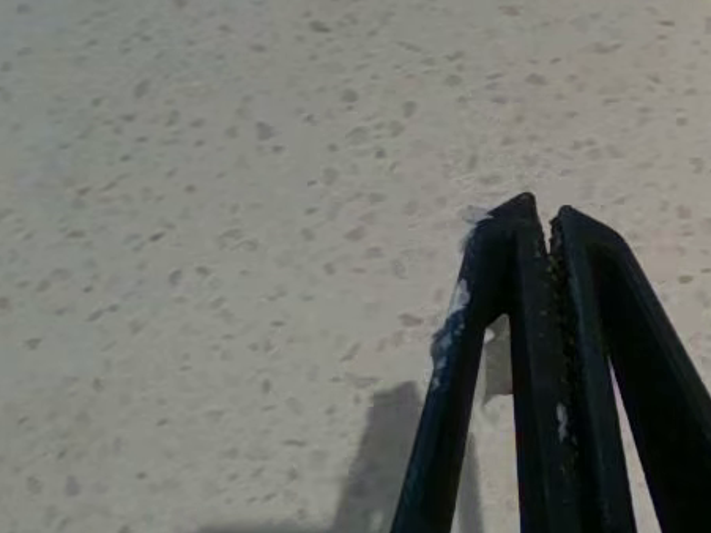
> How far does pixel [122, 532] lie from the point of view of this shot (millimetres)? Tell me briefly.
From where the picture was taken, pixel [122, 532] is about 210 millimetres away.
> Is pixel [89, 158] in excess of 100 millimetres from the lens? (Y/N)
Y
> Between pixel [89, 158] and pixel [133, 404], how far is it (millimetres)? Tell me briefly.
Pixel [133, 404] and pixel [89, 158] sit about 65 millimetres from each other.
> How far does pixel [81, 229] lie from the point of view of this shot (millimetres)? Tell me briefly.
From the viewpoint of this photo, pixel [81, 229] is 242 millimetres away.
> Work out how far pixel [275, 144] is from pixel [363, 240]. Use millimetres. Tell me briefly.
The distance of pixel [275, 144] from pixel [363, 240] is about 34 millimetres.
